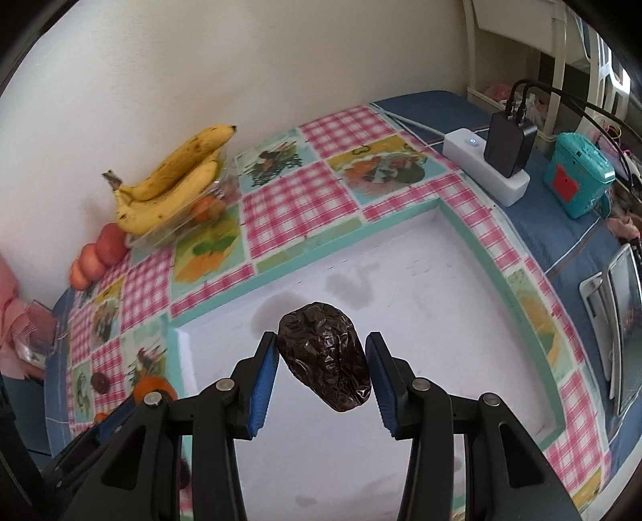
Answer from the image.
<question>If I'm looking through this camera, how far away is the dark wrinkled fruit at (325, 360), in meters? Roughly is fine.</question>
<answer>0.10 m.</answer>
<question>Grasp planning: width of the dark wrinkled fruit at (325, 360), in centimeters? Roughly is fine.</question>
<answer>3 cm.</answer>
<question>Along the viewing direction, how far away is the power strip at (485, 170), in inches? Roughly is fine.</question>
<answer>8 in.</answer>
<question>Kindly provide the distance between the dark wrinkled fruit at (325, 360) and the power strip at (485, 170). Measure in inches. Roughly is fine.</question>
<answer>10 in.</answer>
